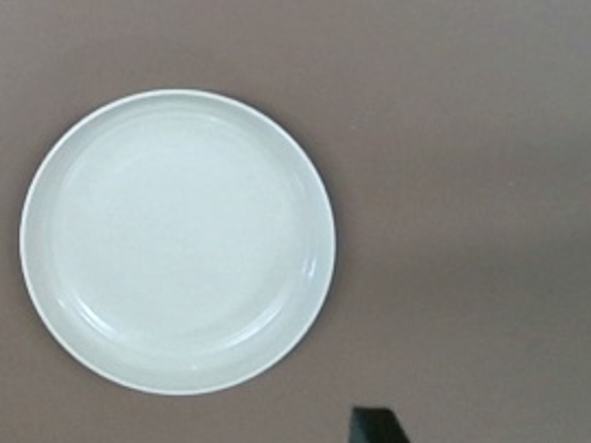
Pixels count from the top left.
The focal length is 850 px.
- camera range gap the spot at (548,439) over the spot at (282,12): 4 in
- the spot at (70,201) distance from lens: 21 in
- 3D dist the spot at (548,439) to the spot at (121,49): 15 in
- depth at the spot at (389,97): 21 in
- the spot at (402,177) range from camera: 22 in
